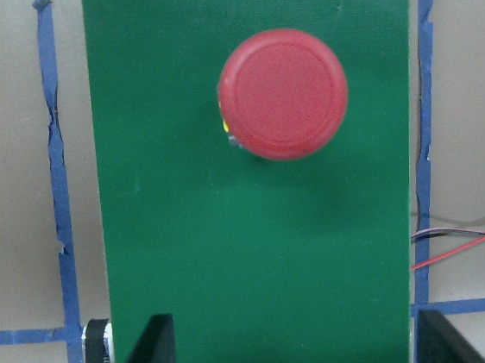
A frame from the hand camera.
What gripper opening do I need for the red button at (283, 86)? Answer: Around 48 mm, I'd say.
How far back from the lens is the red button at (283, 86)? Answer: That's 148 mm.
